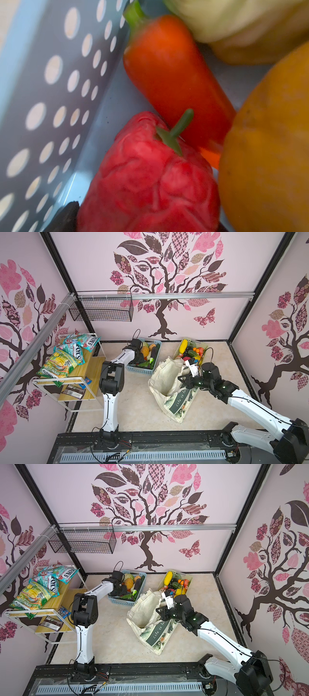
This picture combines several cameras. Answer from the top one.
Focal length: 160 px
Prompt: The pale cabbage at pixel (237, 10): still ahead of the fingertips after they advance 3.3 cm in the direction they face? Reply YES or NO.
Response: NO.

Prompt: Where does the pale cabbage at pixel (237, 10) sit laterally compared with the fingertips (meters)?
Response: Right: 0.043 m.

